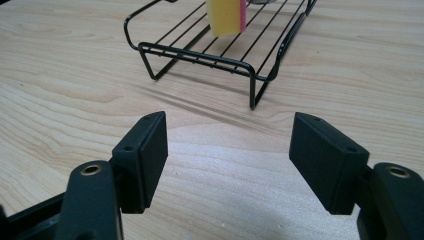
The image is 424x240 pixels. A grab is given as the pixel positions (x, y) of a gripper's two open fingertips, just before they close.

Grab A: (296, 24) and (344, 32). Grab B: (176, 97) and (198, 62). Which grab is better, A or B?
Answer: B

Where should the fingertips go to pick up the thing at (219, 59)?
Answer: [[146, 81], [194, 66]]

